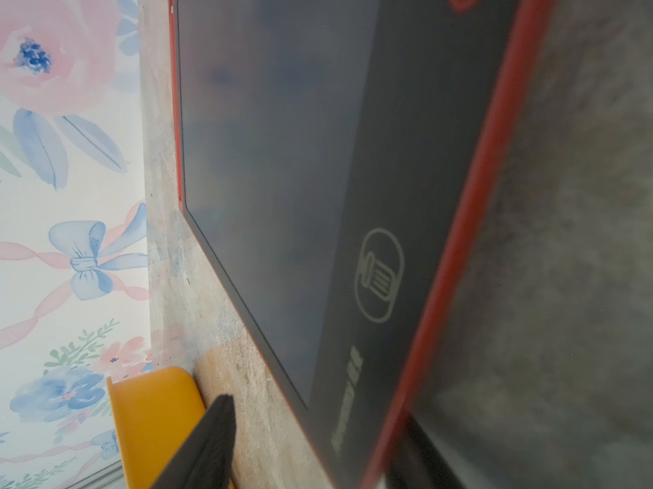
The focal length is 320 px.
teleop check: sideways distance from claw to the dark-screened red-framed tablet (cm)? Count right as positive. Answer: 0.9
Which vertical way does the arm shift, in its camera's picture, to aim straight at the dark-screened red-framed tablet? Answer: up
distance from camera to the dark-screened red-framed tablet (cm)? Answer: 7.3
